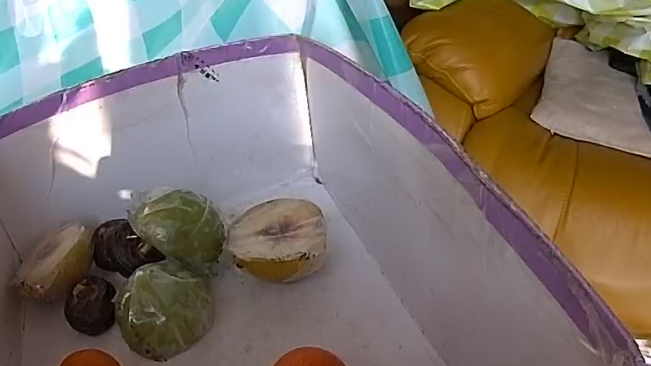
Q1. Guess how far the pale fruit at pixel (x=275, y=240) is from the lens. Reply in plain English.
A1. From the viewpoint of this photo, the pale fruit at pixel (x=275, y=240) is 296 millimetres away.

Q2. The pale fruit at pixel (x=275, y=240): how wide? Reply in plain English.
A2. In reality, the pale fruit at pixel (x=275, y=240) is 58 millimetres wide.

